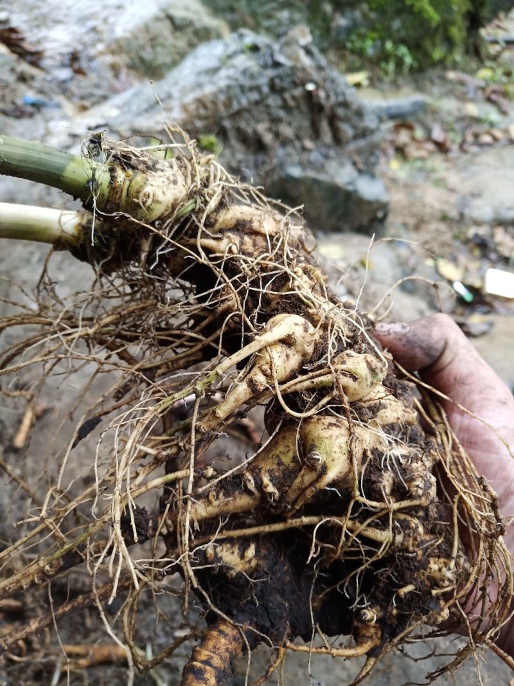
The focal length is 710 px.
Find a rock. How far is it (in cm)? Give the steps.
Position in the image: (269, 123)
Edges: (121, 93), (384, 189)
Apparent size = √((384 - 121)² + (189 - 93)²) = 280 px
Physical size ≈ 40.0 cm
Depth = focal length × physical size / apparent size = 710 × 40.0 / 280 = 101.4 cm
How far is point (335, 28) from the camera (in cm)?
132.3
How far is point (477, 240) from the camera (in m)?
1.14
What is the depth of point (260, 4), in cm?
123.4
